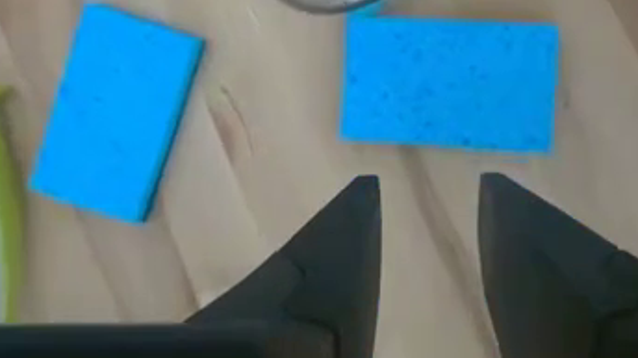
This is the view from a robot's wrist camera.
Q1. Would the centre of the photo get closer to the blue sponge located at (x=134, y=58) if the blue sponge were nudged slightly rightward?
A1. yes

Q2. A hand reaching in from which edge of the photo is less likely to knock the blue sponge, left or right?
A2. right

